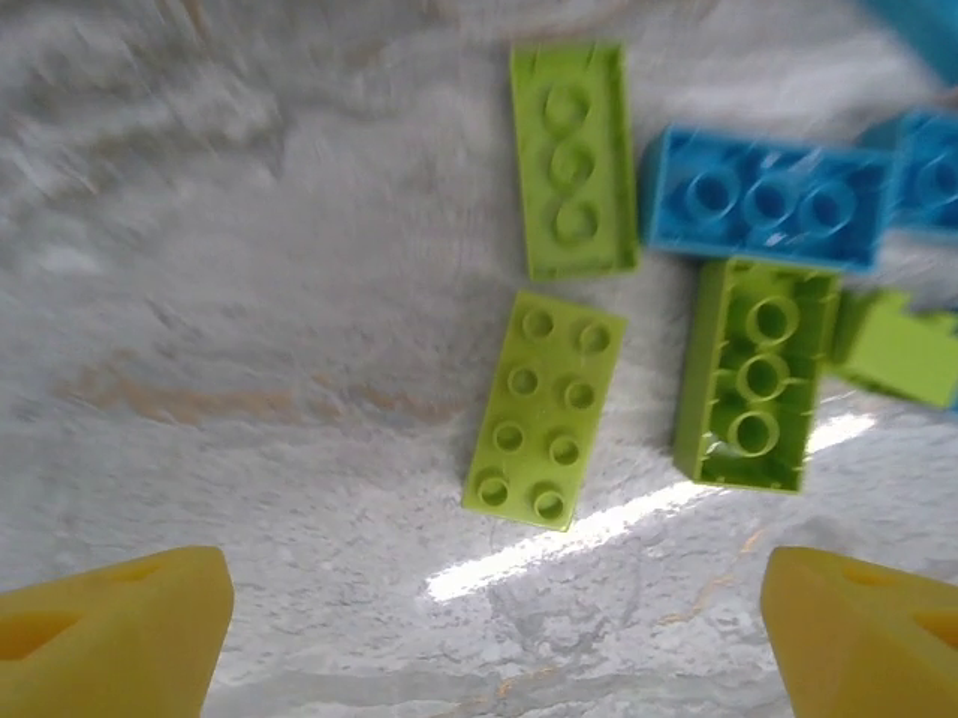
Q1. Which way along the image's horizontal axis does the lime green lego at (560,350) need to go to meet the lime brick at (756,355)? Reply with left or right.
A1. Right

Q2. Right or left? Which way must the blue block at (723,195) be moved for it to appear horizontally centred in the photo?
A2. Left

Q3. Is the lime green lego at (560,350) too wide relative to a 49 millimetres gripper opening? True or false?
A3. False

